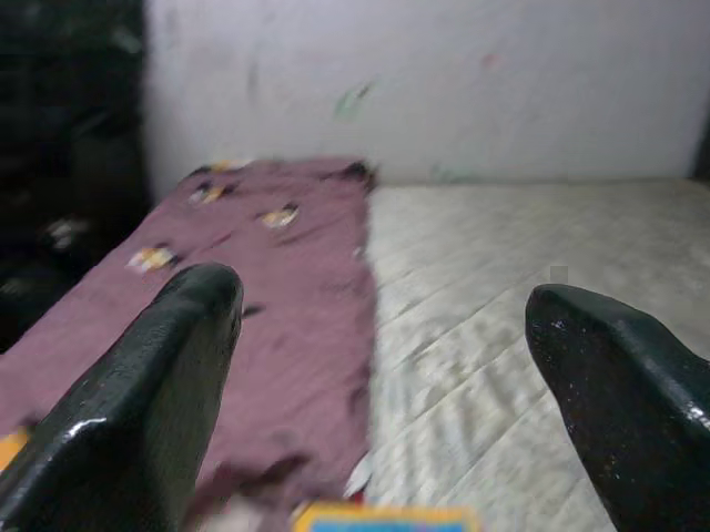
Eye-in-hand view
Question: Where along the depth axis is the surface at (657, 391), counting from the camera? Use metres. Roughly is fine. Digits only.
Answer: 0.06

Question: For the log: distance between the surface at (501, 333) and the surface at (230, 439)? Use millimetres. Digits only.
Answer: 484

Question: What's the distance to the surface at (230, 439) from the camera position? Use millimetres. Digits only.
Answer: 570

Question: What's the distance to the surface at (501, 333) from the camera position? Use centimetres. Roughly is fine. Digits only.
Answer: 79

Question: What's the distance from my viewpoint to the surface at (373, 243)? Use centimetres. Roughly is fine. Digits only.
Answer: 114

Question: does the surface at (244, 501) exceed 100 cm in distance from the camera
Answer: no

